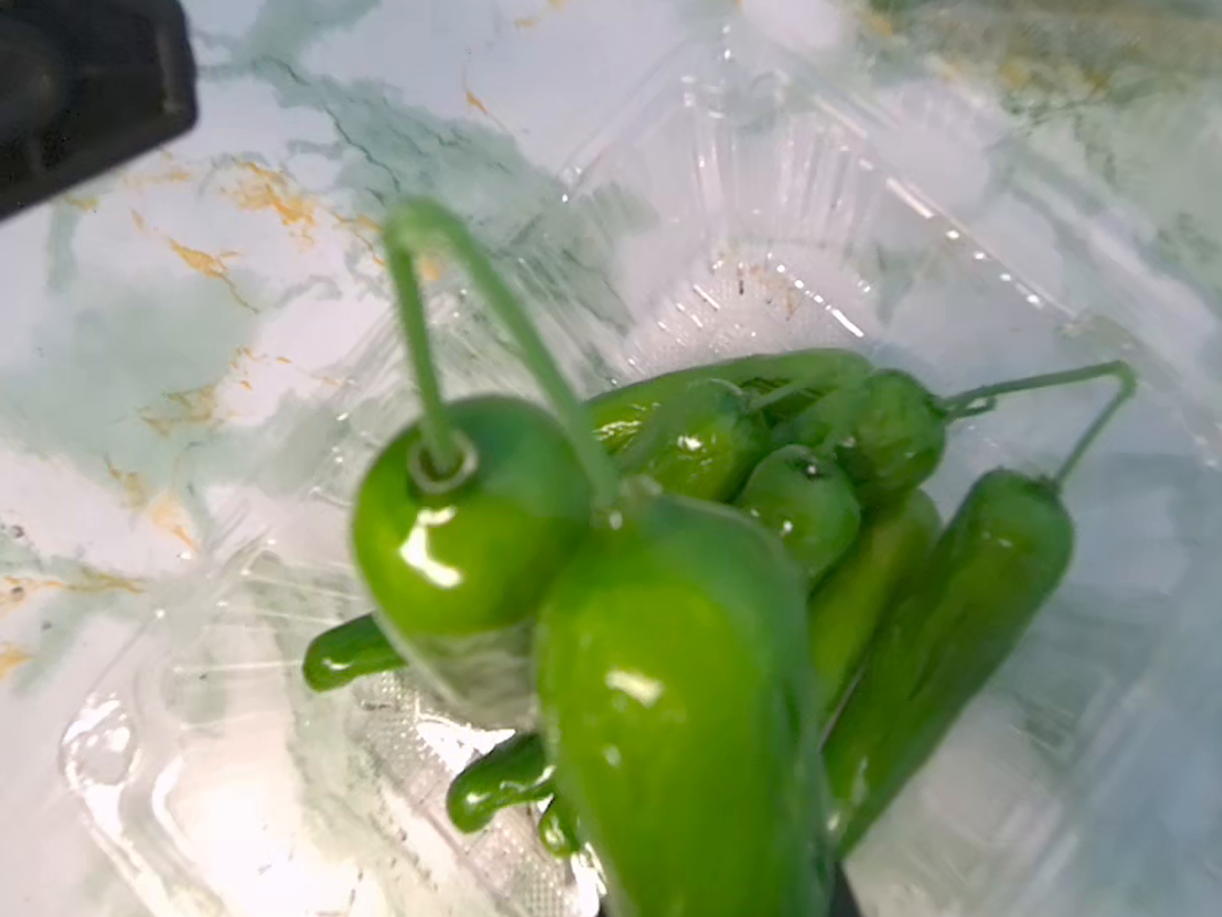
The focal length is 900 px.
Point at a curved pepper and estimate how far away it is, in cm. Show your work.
Pixel: (728, 850)
Edge pixels: (557, 789), (818, 764)
Span in pixels = sqrt((818 - 557)^2 + (789 - 764)^2) = 262 px
True span: about 1.9 cm
Distance from the camera = focal length * true span / span in pixels = 900 * 1.9 / 262 = 6.5 cm
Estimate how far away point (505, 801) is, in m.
0.18
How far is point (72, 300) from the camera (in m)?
0.23
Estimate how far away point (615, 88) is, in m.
0.23
